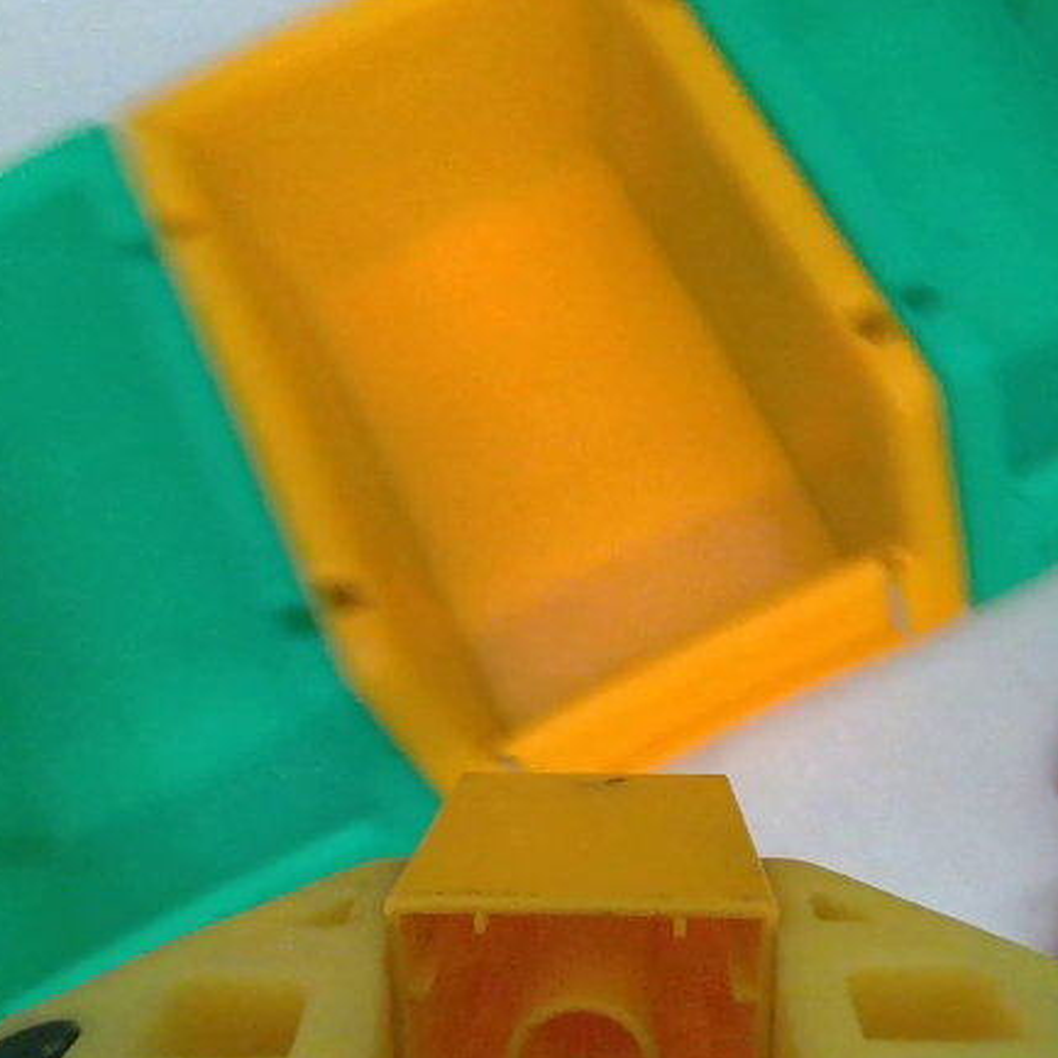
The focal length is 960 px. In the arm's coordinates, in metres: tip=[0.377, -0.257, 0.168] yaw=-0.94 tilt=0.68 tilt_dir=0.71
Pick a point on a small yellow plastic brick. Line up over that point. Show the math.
Small yellow plastic brick: at (570, 846)
Spot straight below the gripper: (586, 915)
Error right in the image ≈ 0.000 m
Error up in the image ≈ 0.006 m
Image right, in the arm's axes = (cos(yaw), sin(yaw)) = (cos(-0.94), sin(-0.94)) = (0.590, -0.808)
Image up, in the arm's axes = (-sin(yaw), cos(yaw)) = (0.808, 0.590)
Move = error right × image right + error up × image up = 0.000 × (0.590, -0.808) + 0.006 × (0.808, 0.590) = (0.005, 0.004) m
New position = tip + move = (0.377, -0.257) + (0.005, 0.004) = (0.382, -0.253) m
Length of the move = √(0.005² + 0.004²) = 0.006 m
Lined up before the move (within 0.02 m)? 0.006 < 0.02, so yes
